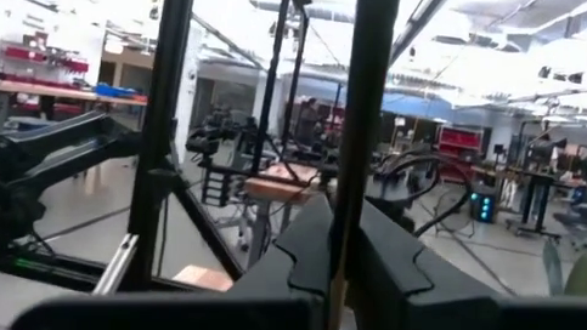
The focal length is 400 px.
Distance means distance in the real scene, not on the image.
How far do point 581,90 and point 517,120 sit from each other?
2.751 feet

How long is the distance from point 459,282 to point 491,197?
6144mm

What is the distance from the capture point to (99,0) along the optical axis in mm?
5029

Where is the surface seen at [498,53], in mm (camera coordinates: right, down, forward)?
(2732, -1477, 5085)

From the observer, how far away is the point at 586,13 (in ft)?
14.87

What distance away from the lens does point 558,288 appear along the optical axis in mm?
484

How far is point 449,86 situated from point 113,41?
14.888 feet

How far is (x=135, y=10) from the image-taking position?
5179mm

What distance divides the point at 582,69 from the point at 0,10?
709.5cm

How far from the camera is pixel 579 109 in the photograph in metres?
5.00

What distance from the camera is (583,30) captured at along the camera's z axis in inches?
184.97

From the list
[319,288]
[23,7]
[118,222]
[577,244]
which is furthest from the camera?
[577,244]

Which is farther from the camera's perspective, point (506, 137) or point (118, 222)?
point (506, 137)

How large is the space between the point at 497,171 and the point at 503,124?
656 millimetres

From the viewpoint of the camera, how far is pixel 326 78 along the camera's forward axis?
15.569 feet

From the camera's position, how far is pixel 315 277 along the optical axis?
6.4 cm

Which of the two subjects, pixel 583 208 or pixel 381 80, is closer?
pixel 381 80

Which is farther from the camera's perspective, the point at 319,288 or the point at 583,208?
the point at 583,208

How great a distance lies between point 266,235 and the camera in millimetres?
1957

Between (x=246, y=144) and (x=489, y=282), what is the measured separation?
8.553ft

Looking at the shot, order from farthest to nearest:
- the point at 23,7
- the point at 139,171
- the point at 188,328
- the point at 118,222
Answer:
1. the point at 23,7
2. the point at 118,222
3. the point at 139,171
4. the point at 188,328

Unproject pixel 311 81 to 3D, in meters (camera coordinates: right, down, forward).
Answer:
(0.226, -1.018, 4.772)

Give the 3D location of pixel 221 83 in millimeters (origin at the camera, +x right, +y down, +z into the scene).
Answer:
(-889, -1025, 4899)
